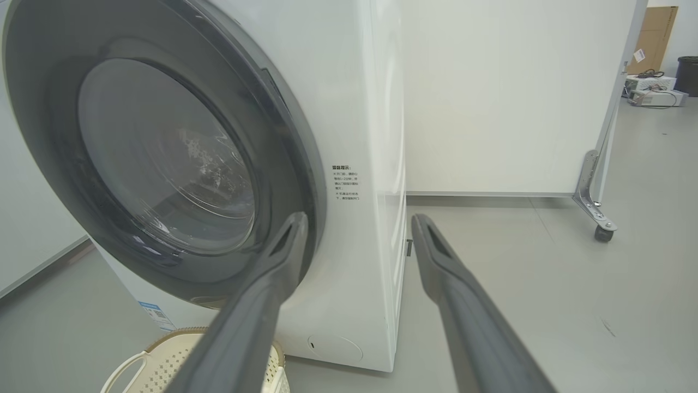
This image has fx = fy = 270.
### Is the surface at (509, 263) or is the surface at (578, 340) the farther one from the camera?
The surface at (509, 263)

### Please determine whether the surface at (545, 52) is closer to the camera than the surface at (61, 220).
Yes

### Give me the depth of the surface at (495, 123). I need it in millimetres.
764 mm

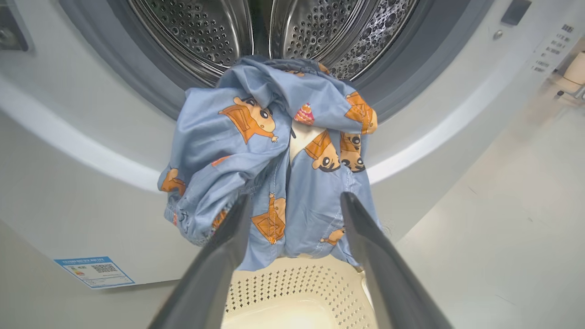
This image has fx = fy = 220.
### Give me the depth of the surface at (277, 212). I need it in millimetres.
199 mm

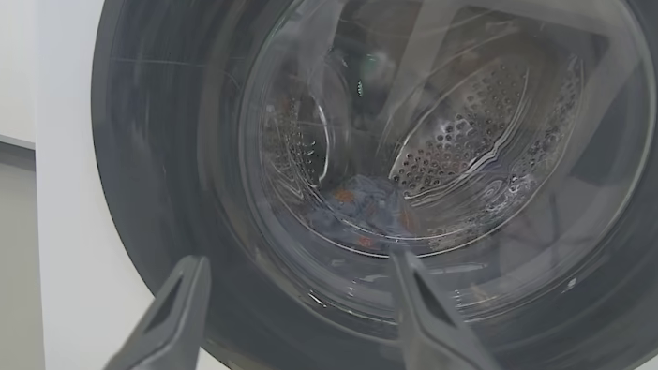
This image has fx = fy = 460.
### Give me the depth of the door at (157, 91). I need it in millimetres.
270 mm

